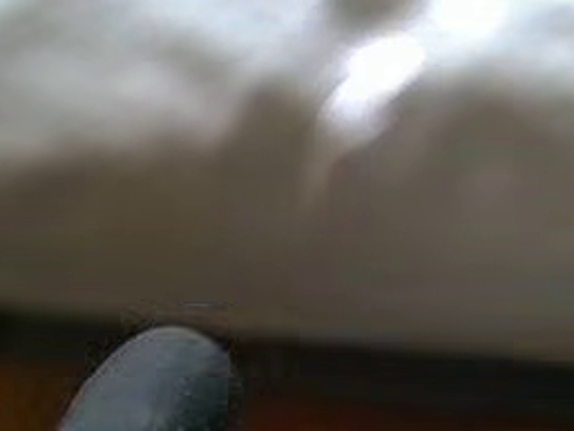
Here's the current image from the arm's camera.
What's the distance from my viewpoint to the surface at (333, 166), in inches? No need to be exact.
11 inches

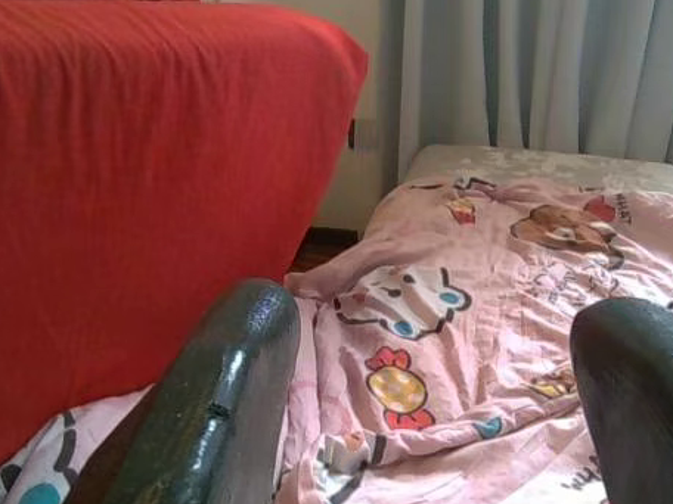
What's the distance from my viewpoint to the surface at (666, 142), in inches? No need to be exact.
55 inches

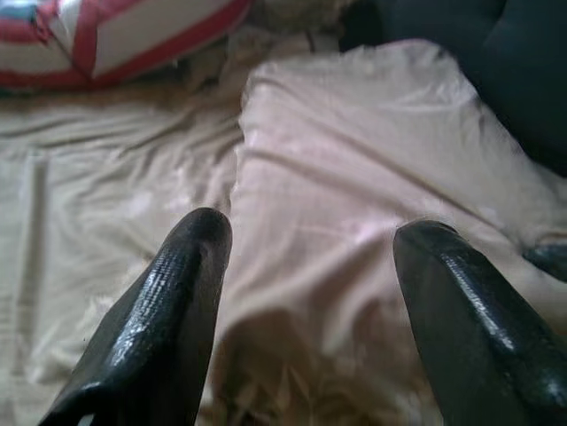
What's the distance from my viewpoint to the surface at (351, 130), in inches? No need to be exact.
19 inches

